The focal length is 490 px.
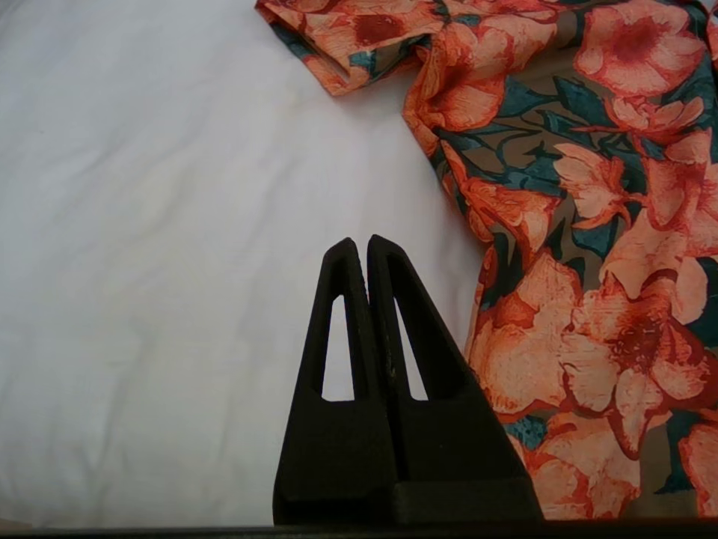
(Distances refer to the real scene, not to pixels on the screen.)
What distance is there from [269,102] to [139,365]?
0.738 ft

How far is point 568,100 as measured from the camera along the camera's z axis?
1.287ft

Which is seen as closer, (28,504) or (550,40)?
(28,504)

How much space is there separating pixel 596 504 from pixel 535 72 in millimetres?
318

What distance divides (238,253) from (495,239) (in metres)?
0.164

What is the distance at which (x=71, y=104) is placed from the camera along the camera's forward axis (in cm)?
37.4

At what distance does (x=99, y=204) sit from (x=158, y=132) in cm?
7.5

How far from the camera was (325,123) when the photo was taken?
379 mm

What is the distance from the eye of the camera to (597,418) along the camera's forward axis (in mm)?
290

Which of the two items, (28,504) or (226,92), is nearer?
(28,504)

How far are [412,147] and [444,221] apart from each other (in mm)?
69

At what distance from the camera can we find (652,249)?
32.8 cm

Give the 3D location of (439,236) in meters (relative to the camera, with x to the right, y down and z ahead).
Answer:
(0.054, -0.022, 0.338)

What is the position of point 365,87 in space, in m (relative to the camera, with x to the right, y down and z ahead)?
(0.004, -0.148, 0.398)

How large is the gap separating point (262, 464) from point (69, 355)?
139 mm

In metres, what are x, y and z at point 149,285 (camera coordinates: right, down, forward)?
(-0.139, 0.011, 0.310)

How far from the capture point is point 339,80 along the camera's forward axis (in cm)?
39.2

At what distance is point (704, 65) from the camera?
0.405 m

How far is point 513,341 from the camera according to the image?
299 millimetres

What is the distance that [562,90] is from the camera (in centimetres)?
40.0
